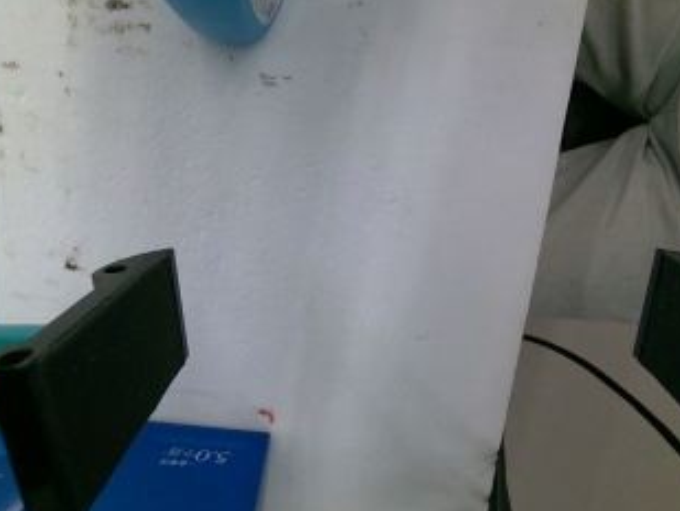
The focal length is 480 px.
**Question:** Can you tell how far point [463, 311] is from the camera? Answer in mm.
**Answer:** About 276 millimeters.

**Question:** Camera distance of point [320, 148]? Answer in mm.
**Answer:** About 257 millimeters.

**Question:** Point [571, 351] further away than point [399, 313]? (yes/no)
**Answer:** Yes.

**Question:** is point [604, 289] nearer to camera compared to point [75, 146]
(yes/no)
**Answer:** No.

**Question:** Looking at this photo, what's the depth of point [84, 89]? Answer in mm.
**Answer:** About 247 millimeters.

